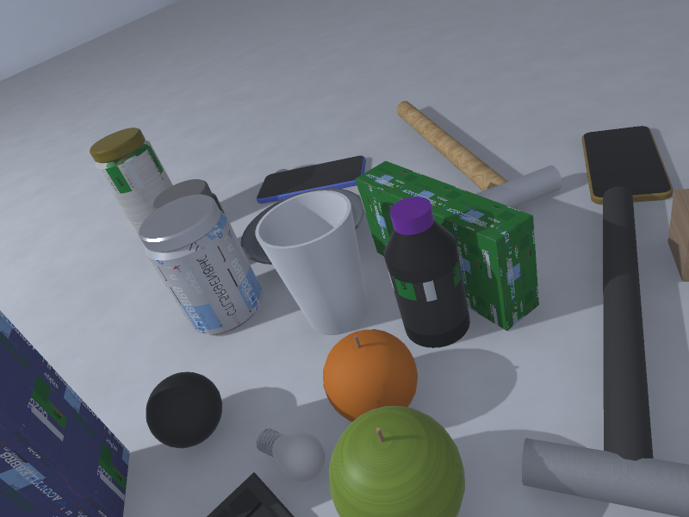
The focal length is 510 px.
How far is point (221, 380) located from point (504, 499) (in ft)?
0.831

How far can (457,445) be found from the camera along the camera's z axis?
341 millimetres

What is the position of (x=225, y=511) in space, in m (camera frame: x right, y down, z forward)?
(-0.077, 0.164, 0.330)

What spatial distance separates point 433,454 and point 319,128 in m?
0.678

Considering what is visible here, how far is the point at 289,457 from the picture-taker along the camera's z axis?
335mm

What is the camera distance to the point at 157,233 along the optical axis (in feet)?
1.448

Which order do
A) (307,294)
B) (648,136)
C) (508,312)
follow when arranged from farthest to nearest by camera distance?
(648,136)
(307,294)
(508,312)

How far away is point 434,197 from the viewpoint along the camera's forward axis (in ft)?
1.375

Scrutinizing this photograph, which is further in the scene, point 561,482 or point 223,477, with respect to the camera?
point 223,477

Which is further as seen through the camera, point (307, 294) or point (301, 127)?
point (301, 127)

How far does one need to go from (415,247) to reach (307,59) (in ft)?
3.299

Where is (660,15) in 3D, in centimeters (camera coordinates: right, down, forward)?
(52.5, -40.5, 84.6)

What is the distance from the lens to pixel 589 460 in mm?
283

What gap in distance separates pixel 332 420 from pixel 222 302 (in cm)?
16.0

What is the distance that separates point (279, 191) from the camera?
695 mm

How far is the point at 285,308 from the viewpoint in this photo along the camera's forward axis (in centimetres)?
50.5

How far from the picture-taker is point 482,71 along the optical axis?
2.826 ft
